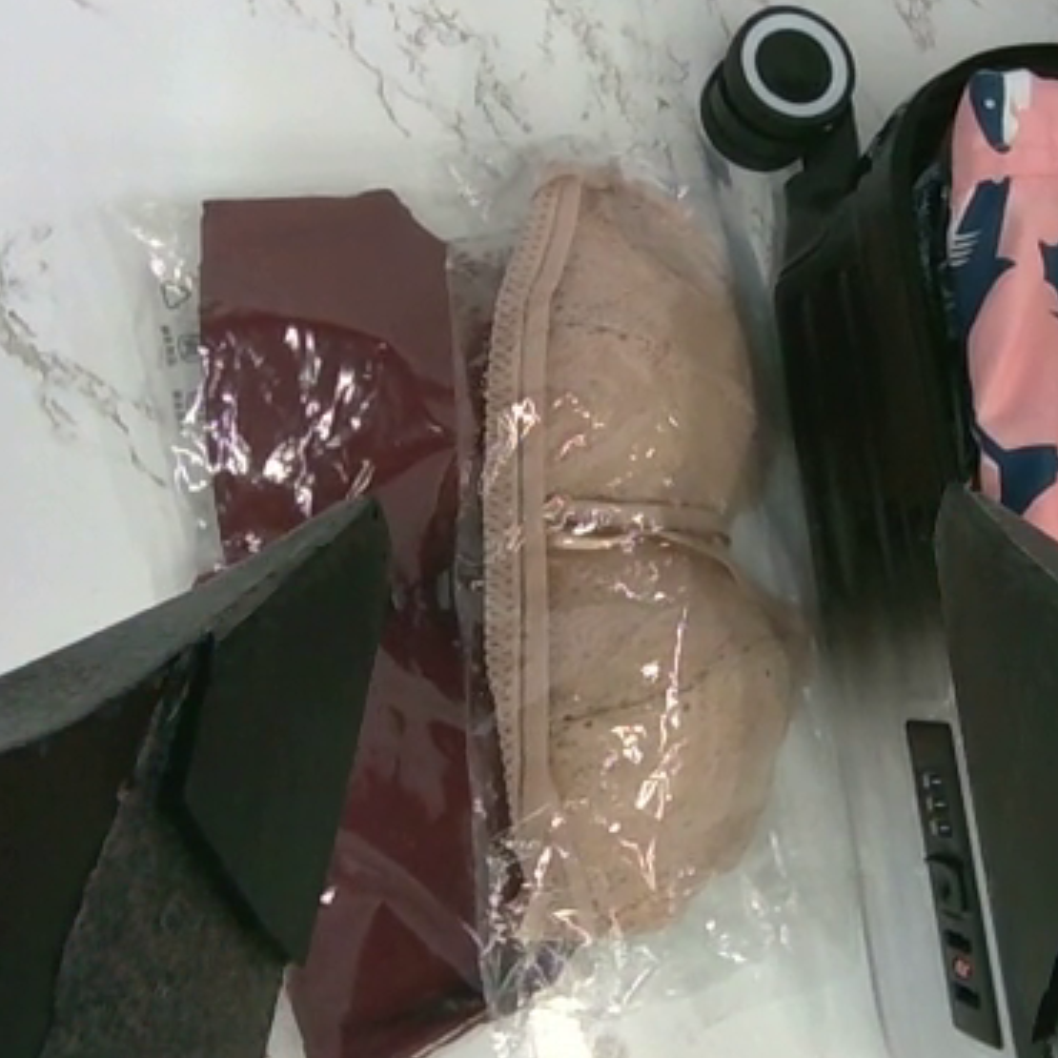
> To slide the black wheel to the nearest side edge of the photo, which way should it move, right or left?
right
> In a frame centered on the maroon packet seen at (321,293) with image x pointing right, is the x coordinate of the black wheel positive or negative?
positive
